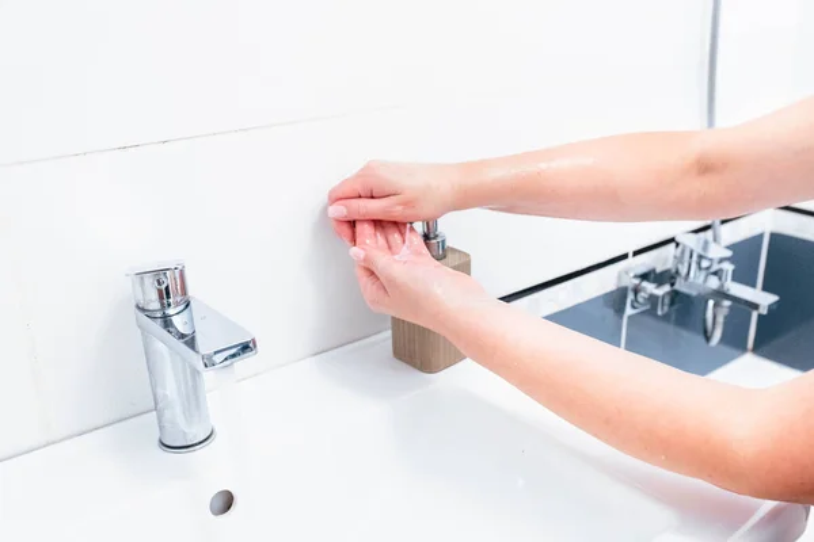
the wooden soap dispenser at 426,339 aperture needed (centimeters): 7.3
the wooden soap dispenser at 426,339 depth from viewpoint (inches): 44.9
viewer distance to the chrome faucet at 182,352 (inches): 37.8
